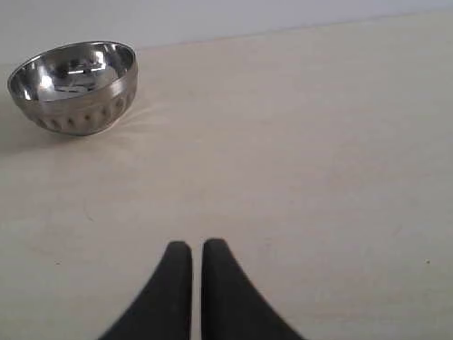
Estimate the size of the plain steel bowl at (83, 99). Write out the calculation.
Actual span ≈ 12.6 cm
Edge pixels: (8, 88), (136, 88)
Span in the image = 136 - 8 = 128 px
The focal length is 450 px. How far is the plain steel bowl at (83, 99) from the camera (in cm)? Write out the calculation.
Depth = focal length × actual span / span in the image = 450 × 12.6 / 128 = 44.3 cm
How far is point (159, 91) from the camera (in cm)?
55.9
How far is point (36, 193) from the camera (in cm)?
42.5
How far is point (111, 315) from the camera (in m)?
0.31
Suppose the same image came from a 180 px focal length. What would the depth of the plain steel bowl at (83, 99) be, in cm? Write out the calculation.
Depth = focal length × actual span / span in the image = 180 × 12.6 / 128 = 17.7 cm
